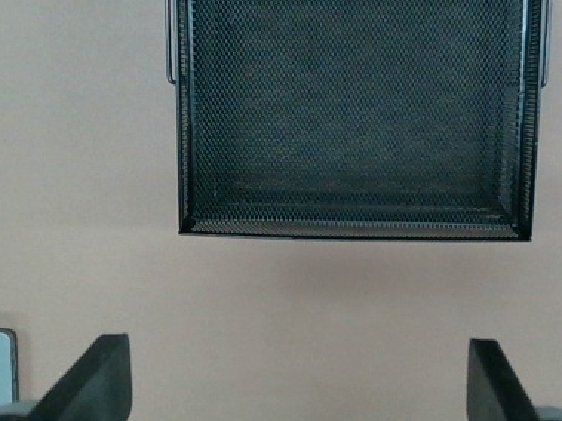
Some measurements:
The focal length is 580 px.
Measured at the fingertips, my distance to the organizer at <359, 34> is 40 cm.
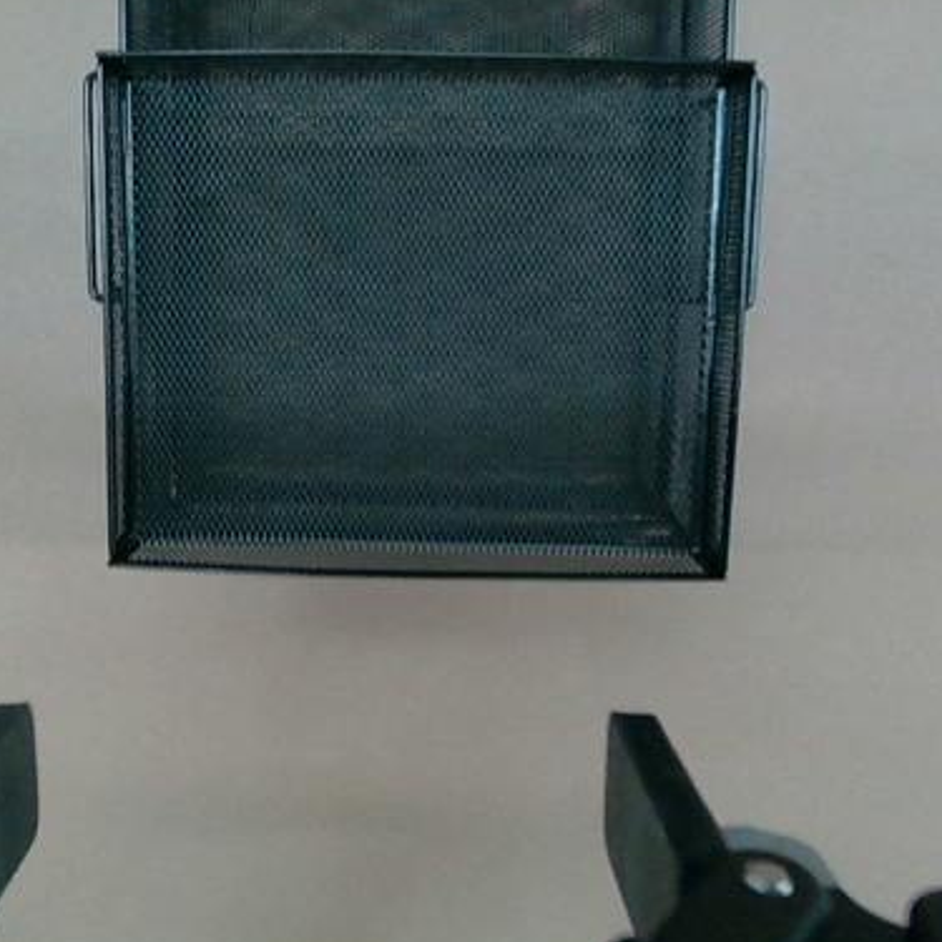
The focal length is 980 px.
Measured at the fingertips, my distance to the organizer at <322, 330> is 37 cm.
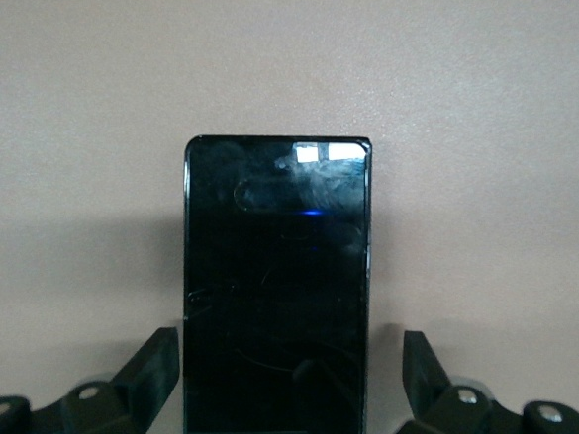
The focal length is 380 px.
Measured at the fingertips, my distance to the long black phone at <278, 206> is 6 cm.
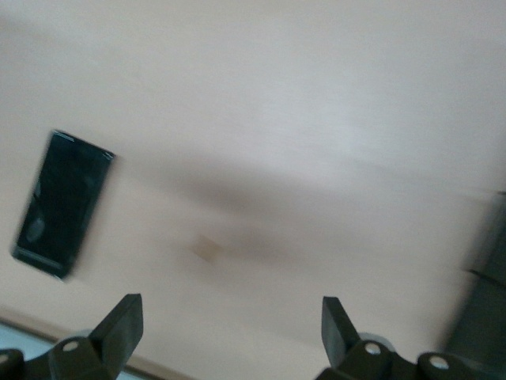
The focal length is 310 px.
Measured at the fingertips, my distance to the long black phone is 27 cm.
